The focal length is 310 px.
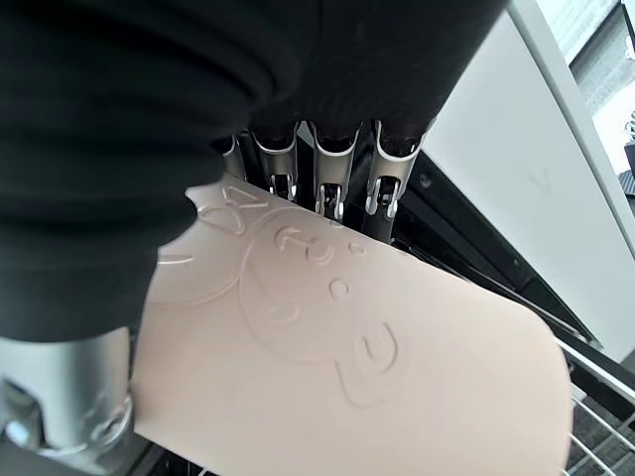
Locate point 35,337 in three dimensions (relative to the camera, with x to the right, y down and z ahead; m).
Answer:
(-0.048, 0.015, 0.056)

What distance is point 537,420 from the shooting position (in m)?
0.087

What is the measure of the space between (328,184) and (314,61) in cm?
7.6

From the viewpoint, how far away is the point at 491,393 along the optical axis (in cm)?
8.8

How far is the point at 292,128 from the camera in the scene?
0.345ft

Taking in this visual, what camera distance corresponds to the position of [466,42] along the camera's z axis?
5.4 centimetres

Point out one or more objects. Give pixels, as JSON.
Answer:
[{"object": "cup", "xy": [337, 366]}]

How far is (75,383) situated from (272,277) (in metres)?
0.051

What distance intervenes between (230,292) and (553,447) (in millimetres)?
98

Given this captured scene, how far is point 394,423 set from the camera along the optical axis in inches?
3.21

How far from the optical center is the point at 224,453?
0.076 m

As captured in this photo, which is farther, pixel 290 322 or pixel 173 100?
pixel 290 322

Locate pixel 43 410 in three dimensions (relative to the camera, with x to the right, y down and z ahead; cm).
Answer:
(-5.4, 3.3, 6.5)

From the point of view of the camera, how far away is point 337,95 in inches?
2.57

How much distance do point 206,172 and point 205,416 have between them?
5.9cm

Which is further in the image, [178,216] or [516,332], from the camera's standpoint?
[516,332]

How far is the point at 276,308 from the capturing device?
3.48 inches
